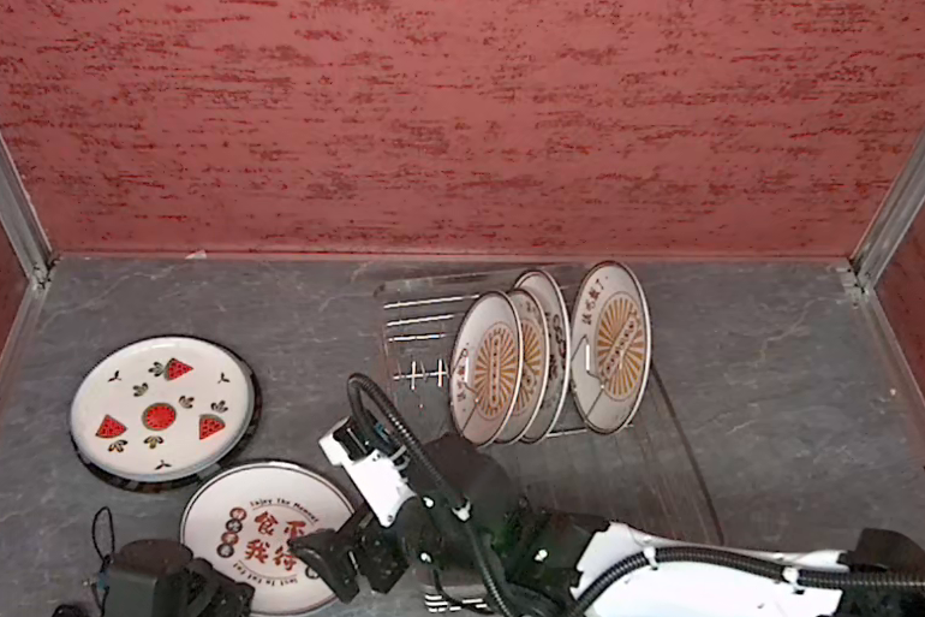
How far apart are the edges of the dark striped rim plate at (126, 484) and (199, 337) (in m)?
0.215
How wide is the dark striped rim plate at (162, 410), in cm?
23.1
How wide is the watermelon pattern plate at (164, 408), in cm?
22.1
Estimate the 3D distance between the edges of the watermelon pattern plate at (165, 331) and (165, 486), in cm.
21.6
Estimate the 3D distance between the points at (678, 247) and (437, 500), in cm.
78.3
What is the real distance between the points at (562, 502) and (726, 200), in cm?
51.6
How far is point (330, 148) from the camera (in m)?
1.136
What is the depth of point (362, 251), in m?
1.287
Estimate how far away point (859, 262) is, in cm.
127.8
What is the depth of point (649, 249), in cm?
127.7
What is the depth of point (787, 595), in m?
0.503
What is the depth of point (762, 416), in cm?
108.8
